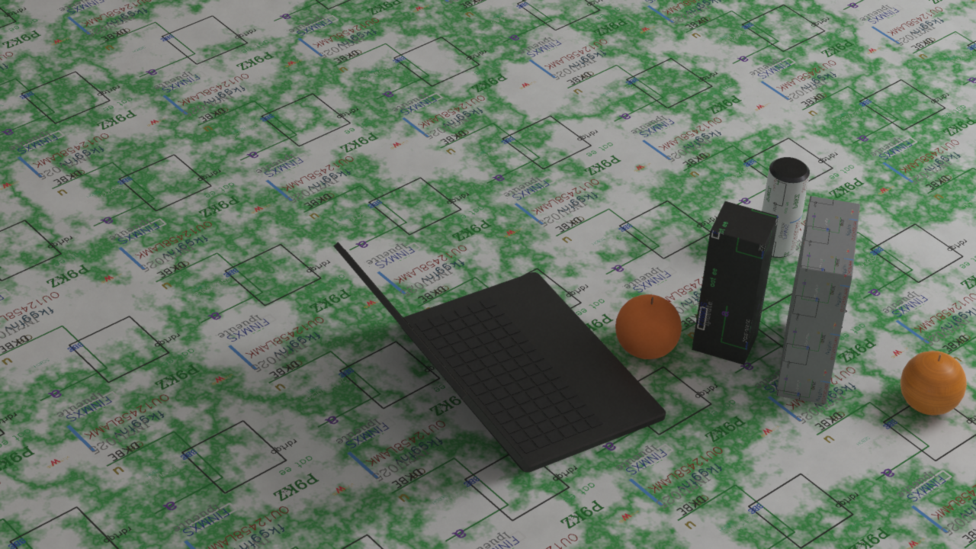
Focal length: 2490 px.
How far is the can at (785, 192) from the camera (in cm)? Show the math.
True size: about 14.0 cm
Edges: (774, 257), (791, 157)
Apparent size = sqrt((791 - 774)^2 + (257 - 157)^2) = 101 px
Distance = focal length * true size / apparent size = 2490 * 14.0 / 101 = 345.1 cm
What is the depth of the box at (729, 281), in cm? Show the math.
True size: about 7.8 cm
Edges: (703, 277), (765, 288)
Apparent size = sqrt((765 - 703)^2 + (288 - 277)^2) = 63 px
Distance = focal length * true size / apparent size = 2490 * 7.8 / 63 = 308.3 cm
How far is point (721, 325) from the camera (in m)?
3.114
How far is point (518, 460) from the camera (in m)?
2.941
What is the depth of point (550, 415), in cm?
303.0
